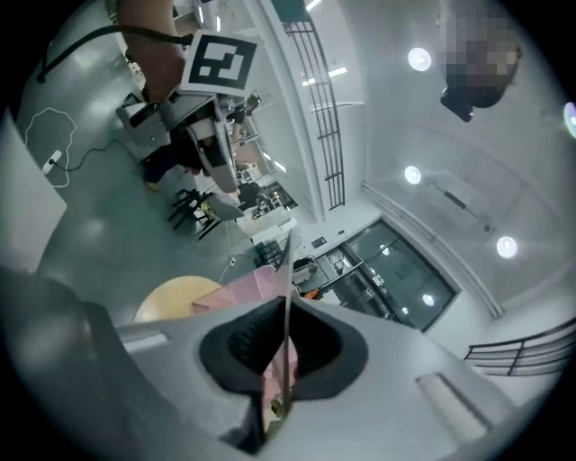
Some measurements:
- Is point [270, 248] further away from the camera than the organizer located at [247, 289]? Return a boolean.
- True
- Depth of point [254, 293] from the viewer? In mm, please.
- 323 millimeters
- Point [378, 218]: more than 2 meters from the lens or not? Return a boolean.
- True
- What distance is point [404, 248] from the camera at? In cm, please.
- 347.9 centimeters
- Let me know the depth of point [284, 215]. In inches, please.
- 200.1 inches
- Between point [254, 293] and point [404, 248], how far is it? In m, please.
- 4.881 meters
